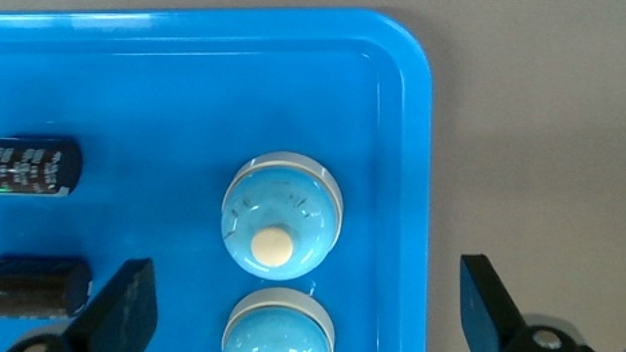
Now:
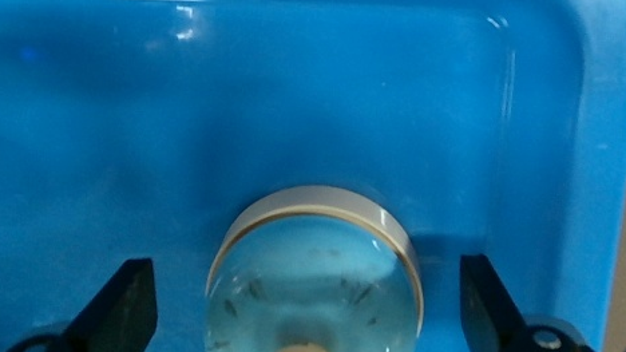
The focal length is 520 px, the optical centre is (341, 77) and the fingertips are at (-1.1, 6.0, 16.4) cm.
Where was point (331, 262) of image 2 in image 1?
[285, 187]
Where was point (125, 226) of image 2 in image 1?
[173, 181]
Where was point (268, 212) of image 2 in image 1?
[252, 166]
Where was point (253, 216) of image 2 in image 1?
[245, 169]
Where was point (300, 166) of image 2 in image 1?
[269, 141]
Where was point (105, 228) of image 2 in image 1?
[162, 183]
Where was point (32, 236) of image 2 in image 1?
[121, 190]
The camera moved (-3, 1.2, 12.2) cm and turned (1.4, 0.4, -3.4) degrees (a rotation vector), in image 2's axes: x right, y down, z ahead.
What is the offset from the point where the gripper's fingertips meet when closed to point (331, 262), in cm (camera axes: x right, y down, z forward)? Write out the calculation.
Match in image 1: (285, 187)
Lens distortion: small
Corrected for the turn = (285, 187) rotated by (-1.4, -0.4, 3.4) degrees = (274, 197)
Disparity in y = 197 − 262 = -65 px
Pixels from centre = 197 − 77 = 120 px
Depth = (focal length × move down − pixels from centre × move ahead) / disparity = (520 × 1.2 − 120 × 12.2) / (-65) = (624 − 1464) / (-65) = -840 / (-65) = 12.9 cm
Right of the camera = (x − centre x) × depth / focal length = (331 − 341) × 12.9 / 520 = -0.2 cm
Down from the camera = (y − centre y) × depth / focal length = (262 − 77) × 12.9 / 520 = 4.6 cm
Offset = (right, down, depth) − fingertips = (-0.2, 4.6, 12.9) − (-1.1, 6.0, 16.4) = (0.9, -1.4, -3.5) cm
If I closed now, would that point be between the fingertips? maybe
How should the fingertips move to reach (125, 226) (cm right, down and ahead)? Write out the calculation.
Match in image 1: (173, 181)
Lens distortion: small
Corrected for the turn = (173, 181) rotated by (-1.4, -0.4, 3.4) degrees = (162, 184)
Disparity in y = 184 − 226 = -42 px
Pixels from centre = 184 − 77 = 107 px
Depth = (focal length × move down − pixels from centre × move ahead) / disparity = (520 × 1.2 − 107 × 12.2) / (-42) = (624 − 1305.4) / (-42) = -681.4 / (-42) = 16.2 cm
Right of the camera = (x − centre x) × depth / focal length = (125 − 341) × 16.2 / 520 = -6.7 cm
Down from the camera = (y − centre y) × depth / focal length = (226 − 77) × 16.2 / 520 = 4.6 cm
Offset = (right, down, depth) − fingertips = (-6.7, 4.6, 16.2) − (-1.1, 6.0, 16.4) = (-5.6, -1.4, -0.2) cm
If I closed now, would that point be between the fingertips? no
